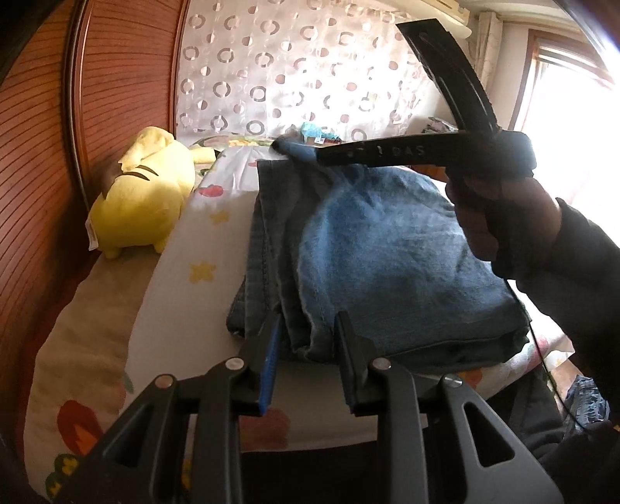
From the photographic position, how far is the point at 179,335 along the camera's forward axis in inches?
5.53

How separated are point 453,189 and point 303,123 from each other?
6.787 ft

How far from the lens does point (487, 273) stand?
0.660ft

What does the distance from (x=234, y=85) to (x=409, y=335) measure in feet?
7.043

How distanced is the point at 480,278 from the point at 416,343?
0.124m

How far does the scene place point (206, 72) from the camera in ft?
4.573

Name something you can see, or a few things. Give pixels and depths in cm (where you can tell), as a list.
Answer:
- bright window (570, 89)
- patterned curtain (291, 65): 148.5 cm
- flower-print sheet (202, 232): 22.0 cm
- yellow plush toy (143, 202): 38.4 cm
- wooden slatted wall (39, 154)

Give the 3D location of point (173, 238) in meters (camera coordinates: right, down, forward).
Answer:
(-0.133, -0.019, 0.207)

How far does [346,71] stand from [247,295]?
2.166 m

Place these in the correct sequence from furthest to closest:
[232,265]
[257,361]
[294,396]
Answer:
[232,265], [294,396], [257,361]

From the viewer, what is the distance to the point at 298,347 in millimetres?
122

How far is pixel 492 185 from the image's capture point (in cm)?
11.7

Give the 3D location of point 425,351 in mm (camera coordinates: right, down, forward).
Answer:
(80, 65, 141)

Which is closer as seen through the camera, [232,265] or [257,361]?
[257,361]

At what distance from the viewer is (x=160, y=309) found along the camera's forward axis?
0.493ft

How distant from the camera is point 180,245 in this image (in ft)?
0.661

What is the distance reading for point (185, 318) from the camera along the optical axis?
0.151m

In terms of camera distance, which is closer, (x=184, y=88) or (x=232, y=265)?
(x=232, y=265)
